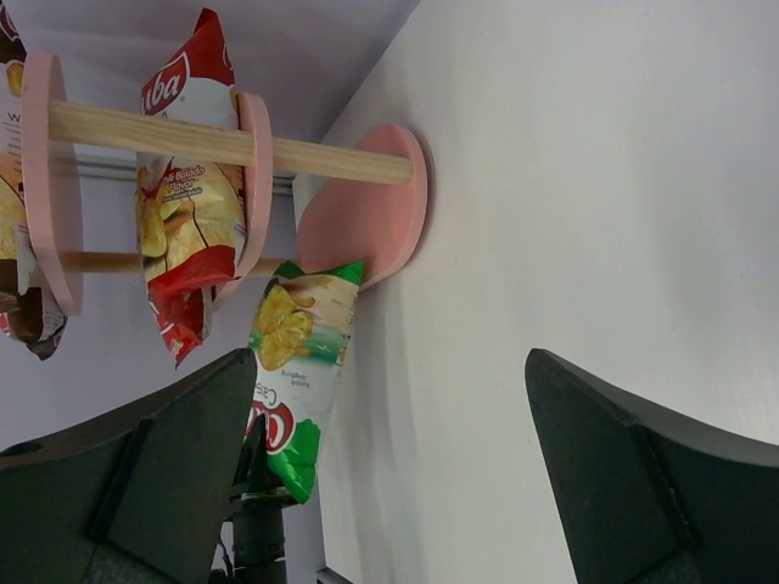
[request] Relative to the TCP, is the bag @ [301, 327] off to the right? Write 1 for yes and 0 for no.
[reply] 0
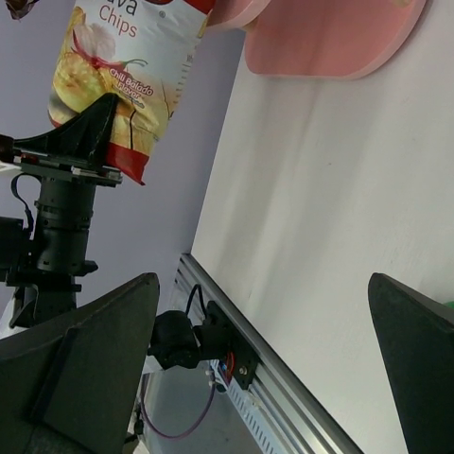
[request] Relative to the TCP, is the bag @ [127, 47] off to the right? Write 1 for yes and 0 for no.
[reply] 0
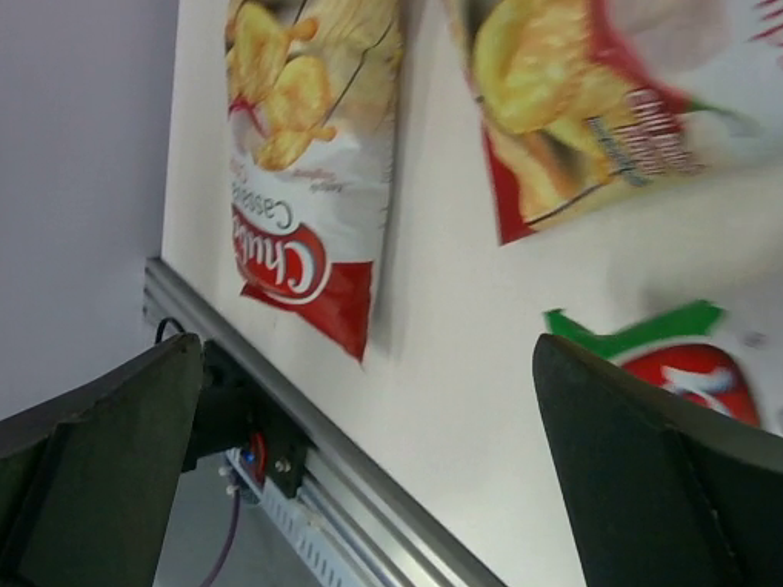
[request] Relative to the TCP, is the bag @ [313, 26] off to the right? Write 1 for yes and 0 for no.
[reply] 0
